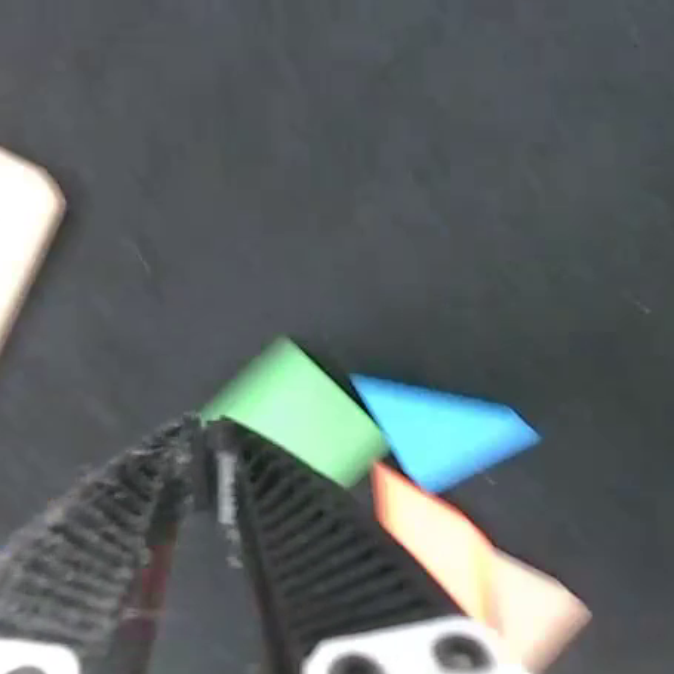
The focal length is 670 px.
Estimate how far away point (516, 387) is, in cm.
19.6
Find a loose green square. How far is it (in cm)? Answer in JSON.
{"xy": [298, 408], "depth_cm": 17.6}
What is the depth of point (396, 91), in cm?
17.5
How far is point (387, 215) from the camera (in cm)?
18.2
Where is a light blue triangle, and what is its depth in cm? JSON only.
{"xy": [439, 430], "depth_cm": 18.3}
